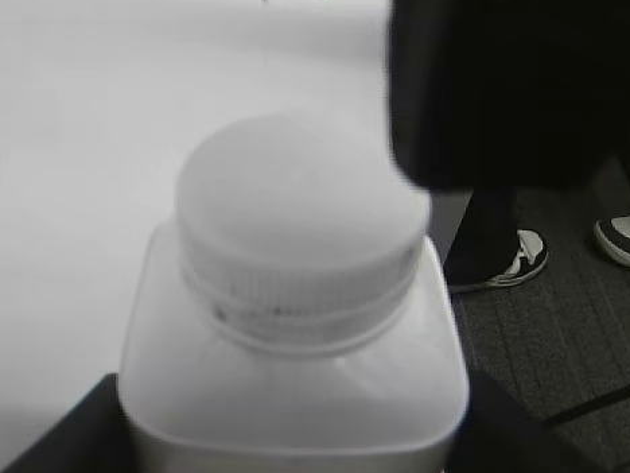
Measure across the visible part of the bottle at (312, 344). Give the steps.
Real size ≈ 5.5 cm
Edge pixels: (124, 344), (459, 344)
Size in pixels = 459 − 124 = 335 px
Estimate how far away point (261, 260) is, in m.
0.089
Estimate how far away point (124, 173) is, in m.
0.277
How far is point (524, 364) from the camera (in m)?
1.033
